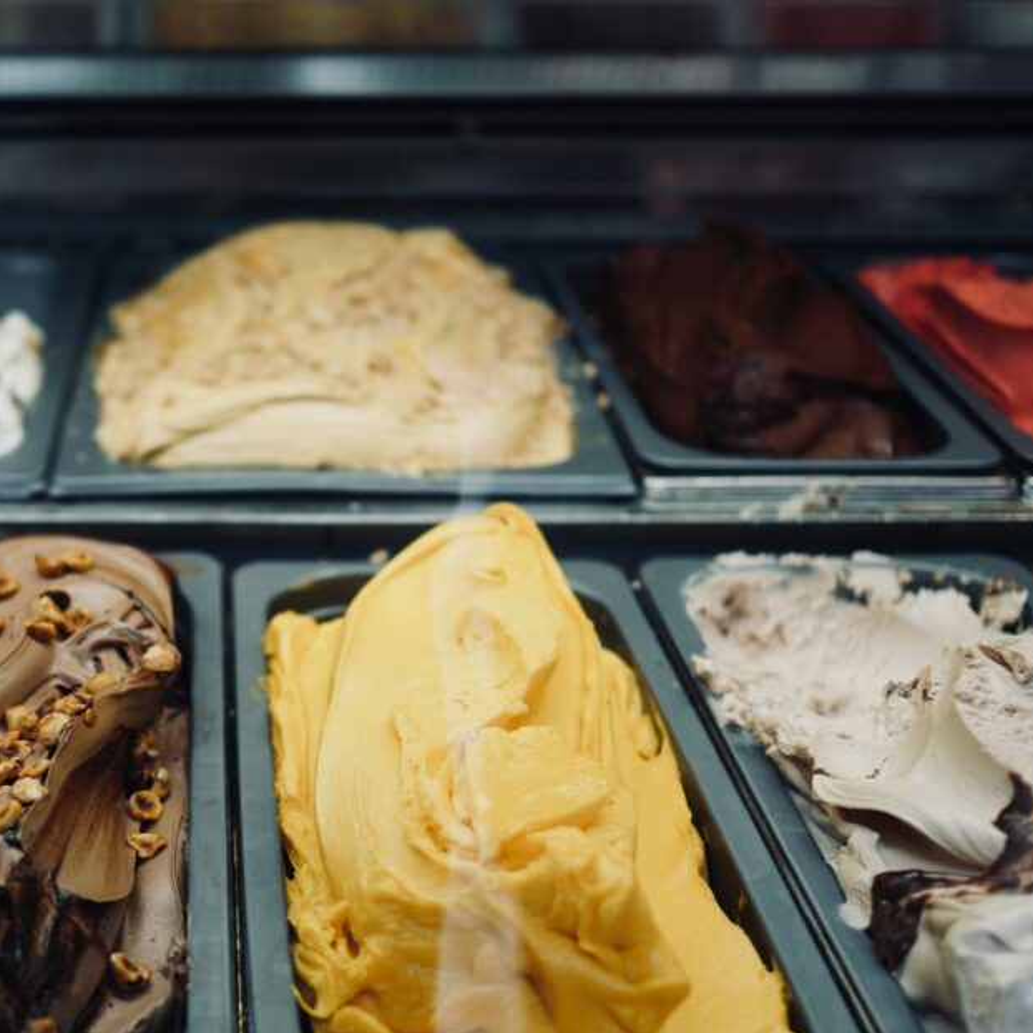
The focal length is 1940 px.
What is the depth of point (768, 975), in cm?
41.6
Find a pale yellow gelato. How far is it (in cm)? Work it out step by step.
Position in the image: (336, 357)
Endpoints: (100, 357), (553, 361)
Size in pixels = sqrt((553 - 100)^2 + (361 - 357)^2) = 453 px
Physical size: about 13.4 cm
Depth = focal length * physical size / size in pixels = 1940 * 13.4 / 453 = 57.4 cm
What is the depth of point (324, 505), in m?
0.530
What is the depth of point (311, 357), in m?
0.567
